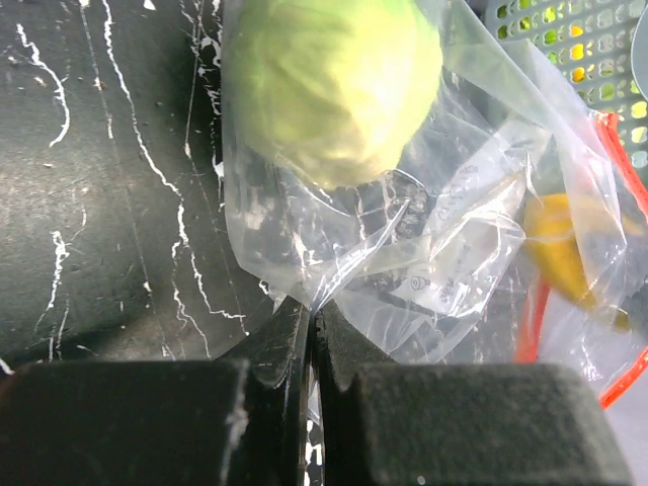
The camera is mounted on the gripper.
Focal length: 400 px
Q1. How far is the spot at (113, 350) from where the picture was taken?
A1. 154 mm.

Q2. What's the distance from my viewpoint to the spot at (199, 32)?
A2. 183 mm.

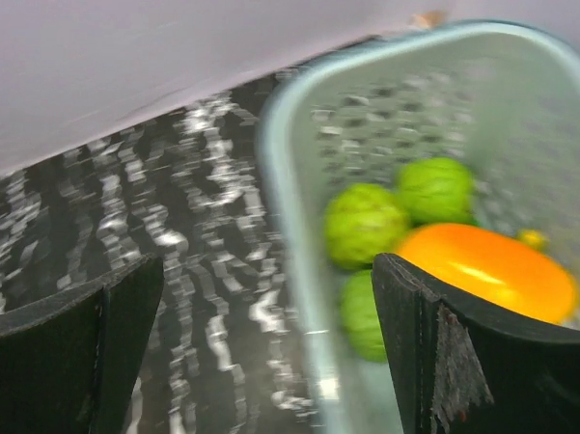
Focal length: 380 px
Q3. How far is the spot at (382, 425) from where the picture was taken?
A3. 308 mm.

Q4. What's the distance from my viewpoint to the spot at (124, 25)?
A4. 390 mm.

